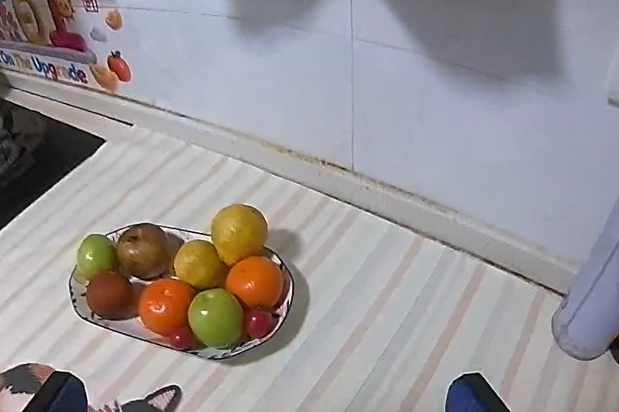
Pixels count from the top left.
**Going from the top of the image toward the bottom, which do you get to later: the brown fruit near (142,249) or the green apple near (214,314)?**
the green apple

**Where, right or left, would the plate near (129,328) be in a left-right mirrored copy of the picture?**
right

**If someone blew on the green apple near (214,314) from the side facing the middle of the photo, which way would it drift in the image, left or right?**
left

